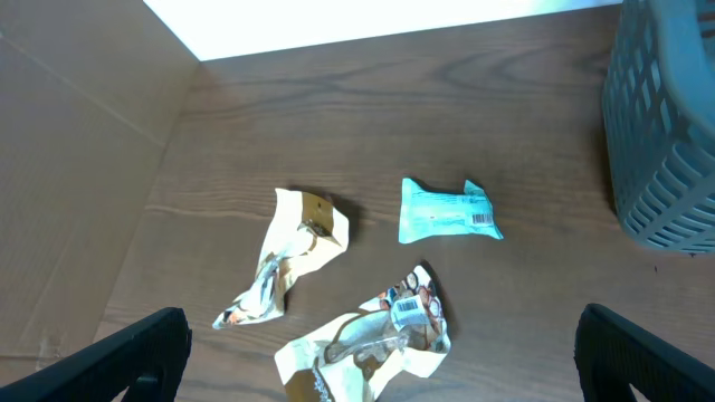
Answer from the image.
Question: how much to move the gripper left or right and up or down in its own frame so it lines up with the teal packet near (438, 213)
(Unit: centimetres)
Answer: 9.5 cm right, then 13.6 cm down.

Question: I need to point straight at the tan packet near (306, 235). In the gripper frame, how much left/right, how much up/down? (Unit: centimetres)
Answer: 7.0 cm left, then 17.7 cm down.

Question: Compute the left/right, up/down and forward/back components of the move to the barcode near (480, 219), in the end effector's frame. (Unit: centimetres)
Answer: 14.2 cm right, then 13.5 cm down, then 30.4 cm forward.

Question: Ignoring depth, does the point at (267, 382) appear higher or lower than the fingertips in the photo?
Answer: Lower.

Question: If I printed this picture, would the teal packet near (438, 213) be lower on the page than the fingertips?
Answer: No.

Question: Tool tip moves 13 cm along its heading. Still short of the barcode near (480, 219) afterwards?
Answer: Yes.

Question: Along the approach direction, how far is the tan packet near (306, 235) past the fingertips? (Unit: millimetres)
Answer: 337 mm.

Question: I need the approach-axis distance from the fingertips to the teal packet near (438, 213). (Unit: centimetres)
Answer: 32.0 cm.

